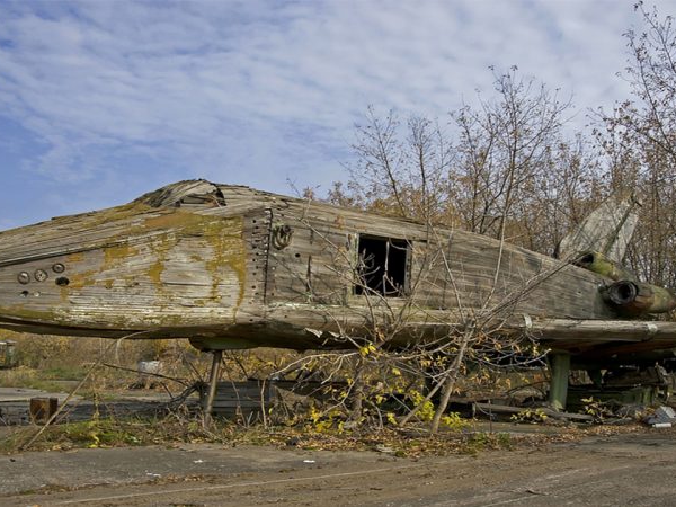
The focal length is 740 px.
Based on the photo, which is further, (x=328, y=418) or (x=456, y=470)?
(x=328, y=418)

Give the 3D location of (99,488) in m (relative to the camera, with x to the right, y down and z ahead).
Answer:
(-1.92, 1.90, 5.96)

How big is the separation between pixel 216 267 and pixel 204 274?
0.65 feet

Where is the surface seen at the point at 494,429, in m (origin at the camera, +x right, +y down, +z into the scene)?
(2.30, 2.60, 10.80)

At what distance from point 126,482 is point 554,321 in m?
7.37

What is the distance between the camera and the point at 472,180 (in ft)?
82.1

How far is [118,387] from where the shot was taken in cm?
2608

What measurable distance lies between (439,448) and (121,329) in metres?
3.91

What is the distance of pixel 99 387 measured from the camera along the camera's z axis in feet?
39.4

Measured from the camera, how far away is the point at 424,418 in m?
10.0

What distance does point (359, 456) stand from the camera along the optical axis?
26.1 feet

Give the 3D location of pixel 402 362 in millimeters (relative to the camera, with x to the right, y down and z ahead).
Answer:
(859, 1440, 9731)

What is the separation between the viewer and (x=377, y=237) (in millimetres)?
10743

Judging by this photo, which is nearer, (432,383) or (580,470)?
(580,470)

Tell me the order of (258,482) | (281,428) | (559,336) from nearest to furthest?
(258,482)
(281,428)
(559,336)

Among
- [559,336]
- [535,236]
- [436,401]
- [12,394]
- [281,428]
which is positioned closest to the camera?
[281,428]

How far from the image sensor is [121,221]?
342 inches

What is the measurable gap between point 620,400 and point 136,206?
389 inches

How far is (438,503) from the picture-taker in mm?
5529

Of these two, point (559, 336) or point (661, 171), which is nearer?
point (559, 336)

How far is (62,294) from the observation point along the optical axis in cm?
807

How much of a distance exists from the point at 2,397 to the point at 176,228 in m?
13.1

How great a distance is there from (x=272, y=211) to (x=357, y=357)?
2.29 metres
